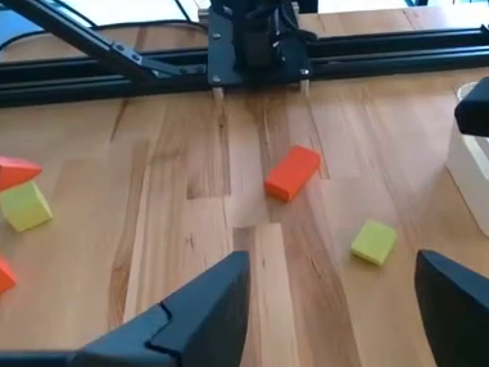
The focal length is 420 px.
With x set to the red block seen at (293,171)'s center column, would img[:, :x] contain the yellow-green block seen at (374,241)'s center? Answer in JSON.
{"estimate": "no"}
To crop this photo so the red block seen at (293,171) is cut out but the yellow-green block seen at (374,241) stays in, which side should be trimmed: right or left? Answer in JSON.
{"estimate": "left"}
